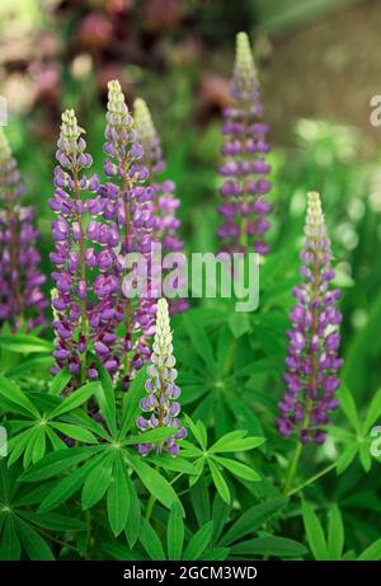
depth from camera for the stalk of buds near (83, 262)
Roughly is fine. Reply in plain English. Answer: The z-distance from the camera to the stalk of buds near (83, 262) is 116 cm.
How far does the camera sit from point (309, 296)? Roughly is fine. Reply in plain English. Answer: In this image, the depth of point (309, 296) is roughly 126 cm.
What distance separates point (71, 407) from the camera? Roughly is fine. Reply in plain English. Answer: The distance between the lens and point (71, 407) is 114 cm.
Estimate depth: point (133, 219). Roughly is fine. Reply in plain English. Answer: Seen from the camera, point (133, 219) lies at a depth of 120 cm.
Estimate how far from the lens point (13, 498) is. Roughly is fine. Reply in plain English. Answer: Measured from the camera, point (13, 498) is 115 cm away.
